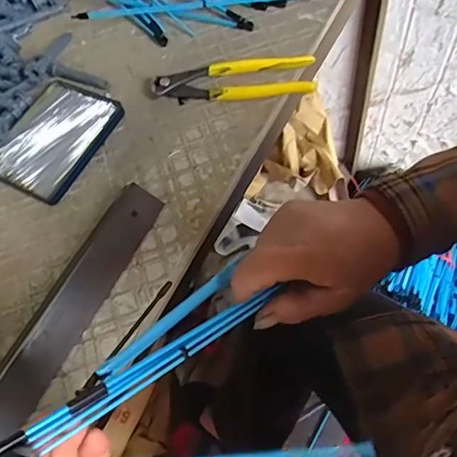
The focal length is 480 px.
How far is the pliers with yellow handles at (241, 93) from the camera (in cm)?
49.5
